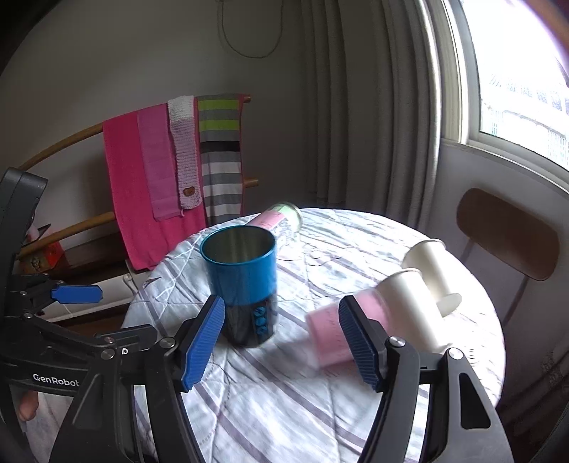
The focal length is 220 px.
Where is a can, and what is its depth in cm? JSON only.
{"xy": [281, 219], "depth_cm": 33.9}
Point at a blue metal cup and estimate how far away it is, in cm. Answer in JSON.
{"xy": [240, 254], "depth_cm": 20.9}
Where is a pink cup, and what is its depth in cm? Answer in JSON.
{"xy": [330, 344], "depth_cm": 16.1}
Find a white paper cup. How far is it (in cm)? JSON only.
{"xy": [413, 311], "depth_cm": 16.1}
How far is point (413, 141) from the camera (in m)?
0.656
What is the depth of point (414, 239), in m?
0.380
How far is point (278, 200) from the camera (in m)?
1.476
